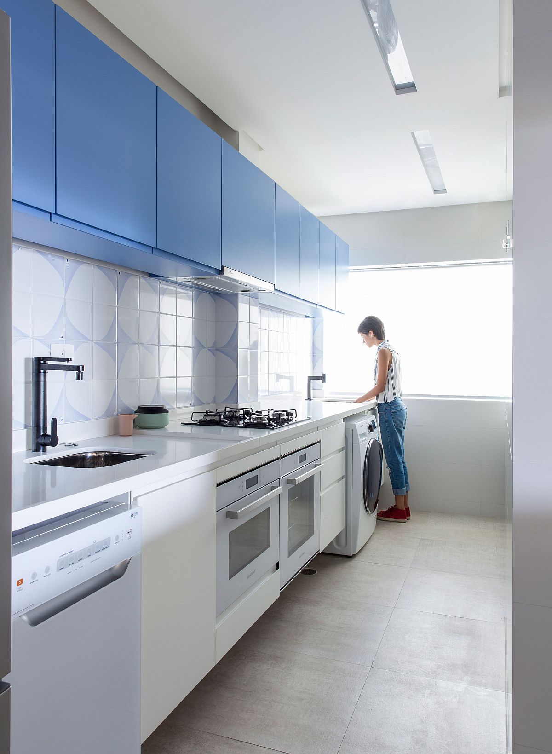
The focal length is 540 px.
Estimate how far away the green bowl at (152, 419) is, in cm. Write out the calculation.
Endpoints: (134, 421), (169, 420)
Real span ≈ 15.1 cm
Span in pixels = √((169 - 134)² + (421 - 420)²) = 35 px
Depth = focal length × real span / span in pixels = 540 × 15.1 / 35 = 233.0 cm
